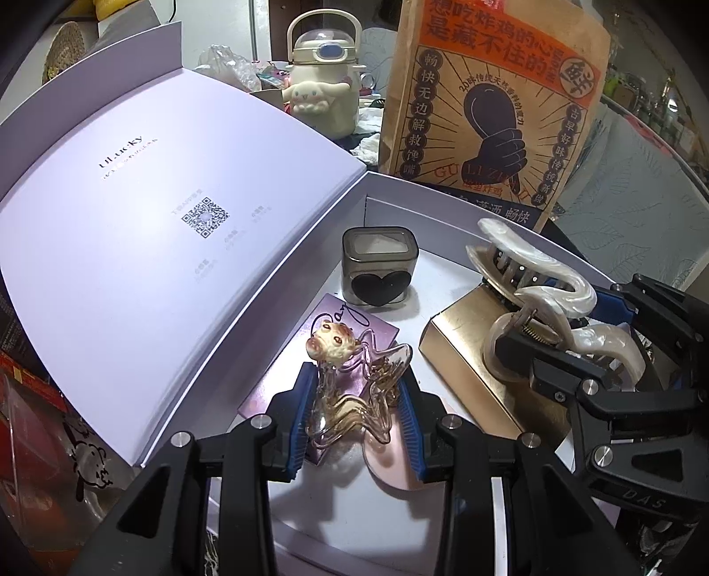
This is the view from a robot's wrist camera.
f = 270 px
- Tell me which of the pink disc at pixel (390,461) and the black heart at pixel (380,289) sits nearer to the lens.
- The pink disc is closer to the camera.
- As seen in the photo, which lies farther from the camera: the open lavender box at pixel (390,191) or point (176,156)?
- The open lavender box at pixel (390,191) is the more distant one.
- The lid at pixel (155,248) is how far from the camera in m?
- It's about 0.101 m away.
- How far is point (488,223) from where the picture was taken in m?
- Estimated at 0.126 m.
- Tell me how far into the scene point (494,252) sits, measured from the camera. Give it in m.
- Somewhere near 0.134 m.
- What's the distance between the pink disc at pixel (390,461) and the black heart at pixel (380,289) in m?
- About 0.096 m apart.
